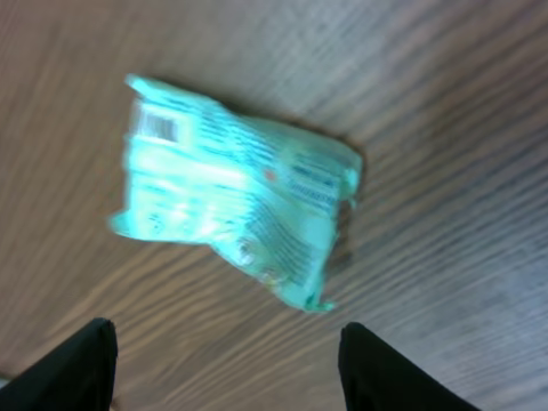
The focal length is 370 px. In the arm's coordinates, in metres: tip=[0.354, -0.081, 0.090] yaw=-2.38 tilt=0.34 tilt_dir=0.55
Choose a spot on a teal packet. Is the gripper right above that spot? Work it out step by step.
Teal packet: at (242, 182)
Where the gripper would land: (283, 246)
Error right in the picture ≈ -0.020 m
Error up in the picture ≈ 0.021 m
Picture right, in the arm's axes = (cos(yaw), sin(yaw)) = (cos(-2.38), sin(-2.38)) = (-0.724, -0.690)
Picture up, in the arm's axes = (-sin(yaw), cos(yaw)) = (0.690, -0.724)
Move = error right * picture right + error up * picture up = -0.020 * (-0.724, -0.690) + 0.021 * (0.690, -0.724) = (0.029, -0.001) m
Target = tip + move = (0.354, -0.081) + (0.029, -0.001) = (0.383, -0.082) m
Distance to move = sqrt(0.029^2 + (-0.001)^2) = 0.029 m
Lined up (within 0.02 m)? 0.029 >= 0.02, so no
